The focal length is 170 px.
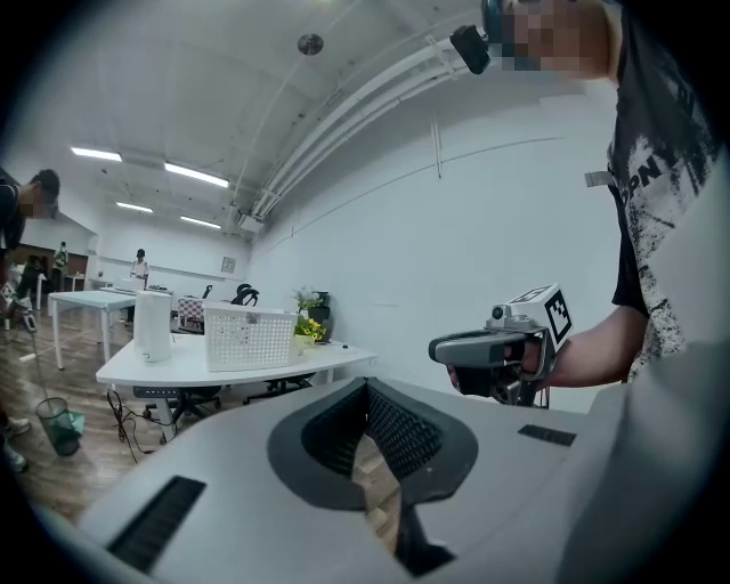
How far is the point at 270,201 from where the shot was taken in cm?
279.7

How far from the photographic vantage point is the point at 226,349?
18.34 inches

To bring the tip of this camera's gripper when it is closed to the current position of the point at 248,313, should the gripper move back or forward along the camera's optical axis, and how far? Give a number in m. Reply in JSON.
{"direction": "forward", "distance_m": 0.407}

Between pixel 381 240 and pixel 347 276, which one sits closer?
pixel 381 240

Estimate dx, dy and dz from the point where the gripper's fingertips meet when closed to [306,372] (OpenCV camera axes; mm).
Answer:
(-249, 271, 544)

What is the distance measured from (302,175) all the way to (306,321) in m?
2.189

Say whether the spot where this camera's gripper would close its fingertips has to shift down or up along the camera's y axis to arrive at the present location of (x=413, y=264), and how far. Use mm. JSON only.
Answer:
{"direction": "up", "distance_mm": 261}

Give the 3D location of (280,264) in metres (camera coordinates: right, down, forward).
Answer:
(-1.603, -0.561, 3.040)

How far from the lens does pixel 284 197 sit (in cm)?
356.1

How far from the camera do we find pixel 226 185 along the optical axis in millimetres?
2228

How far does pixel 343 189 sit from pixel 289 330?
1875 millimetres

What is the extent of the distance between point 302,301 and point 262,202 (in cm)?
294.7

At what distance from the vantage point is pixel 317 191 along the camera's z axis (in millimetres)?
2365

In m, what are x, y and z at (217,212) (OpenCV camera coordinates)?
(-4.686, -2.577, 4.184)

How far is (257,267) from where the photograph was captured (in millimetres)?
4432

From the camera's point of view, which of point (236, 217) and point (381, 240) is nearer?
point (381, 240)

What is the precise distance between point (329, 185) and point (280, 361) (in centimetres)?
236.1

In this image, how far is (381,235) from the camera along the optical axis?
1405 millimetres

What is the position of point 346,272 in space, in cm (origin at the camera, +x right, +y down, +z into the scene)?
(-18.3, -21.1, 166.2)

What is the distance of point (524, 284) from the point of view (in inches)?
27.75

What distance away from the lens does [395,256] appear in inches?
50.66

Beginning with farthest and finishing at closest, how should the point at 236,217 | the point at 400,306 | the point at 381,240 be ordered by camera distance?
the point at 236,217
the point at 381,240
the point at 400,306

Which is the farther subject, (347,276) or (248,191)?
(248,191)

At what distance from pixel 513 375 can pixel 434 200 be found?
1256 mm

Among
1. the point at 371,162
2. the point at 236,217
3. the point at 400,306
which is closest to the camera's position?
the point at 400,306

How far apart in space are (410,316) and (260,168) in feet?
13.246

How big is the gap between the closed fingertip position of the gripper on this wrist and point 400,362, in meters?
1.156
